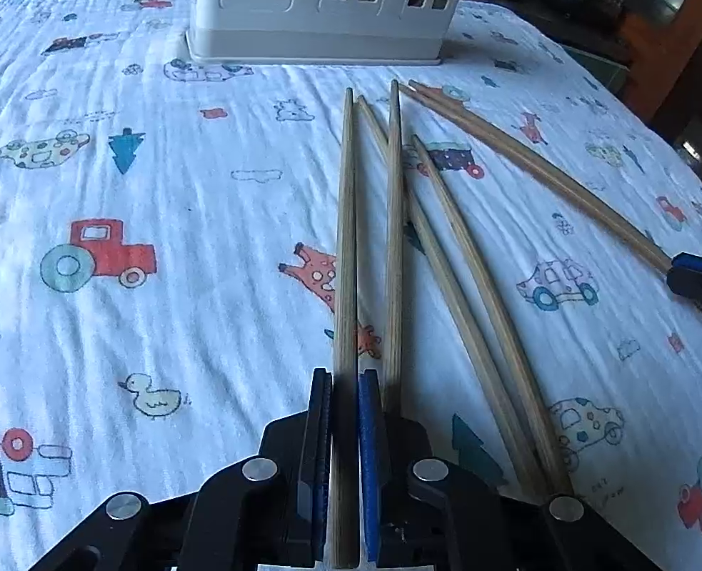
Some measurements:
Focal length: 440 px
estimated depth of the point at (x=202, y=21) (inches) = 9
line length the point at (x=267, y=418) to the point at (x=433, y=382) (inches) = 2
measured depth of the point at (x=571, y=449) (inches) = 6
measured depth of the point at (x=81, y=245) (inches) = 6
